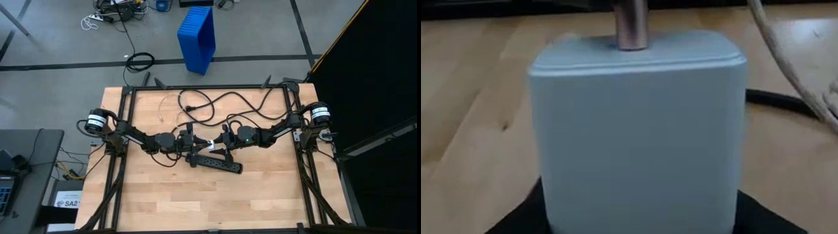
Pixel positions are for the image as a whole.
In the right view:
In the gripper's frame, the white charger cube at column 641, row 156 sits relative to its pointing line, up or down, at 2.6 centimetres up.
